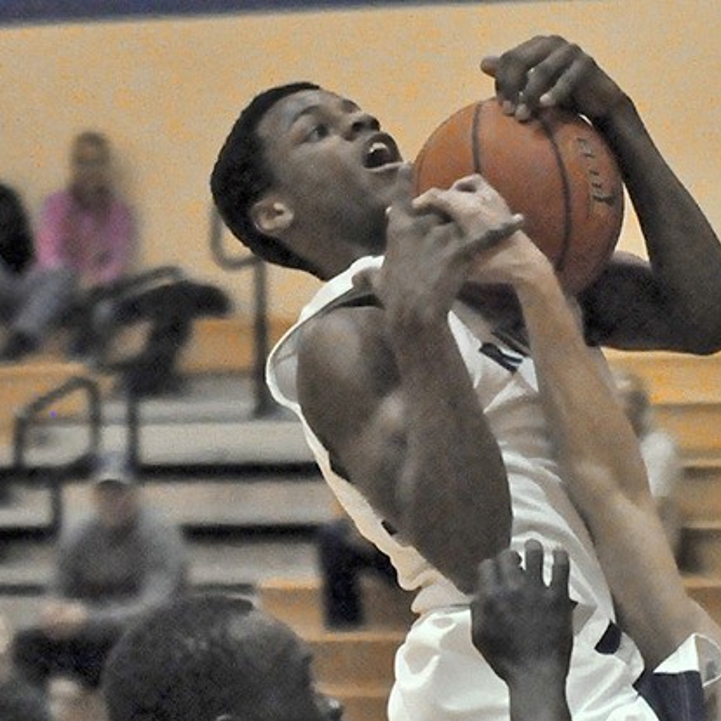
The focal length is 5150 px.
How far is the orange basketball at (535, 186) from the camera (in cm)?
626.3
